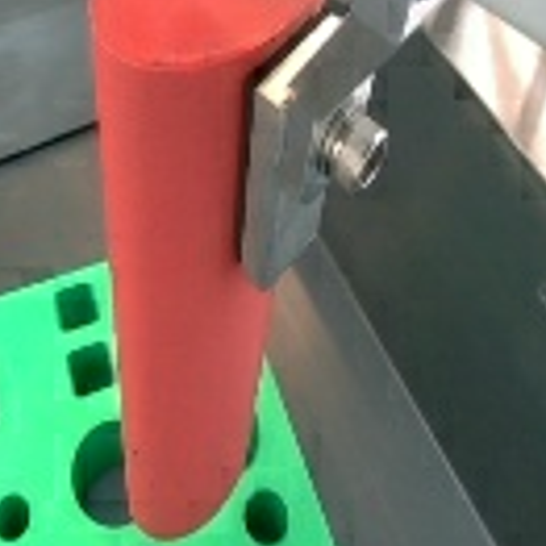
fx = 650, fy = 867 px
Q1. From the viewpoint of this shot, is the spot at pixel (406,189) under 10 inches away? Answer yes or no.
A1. No.

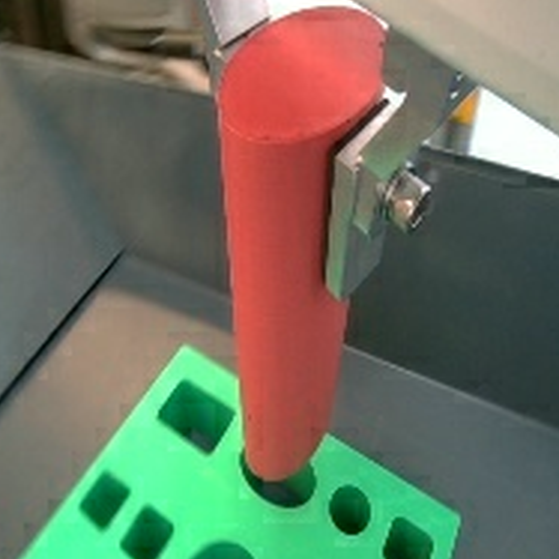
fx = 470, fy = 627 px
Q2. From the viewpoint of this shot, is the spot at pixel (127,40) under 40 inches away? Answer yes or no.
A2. No.

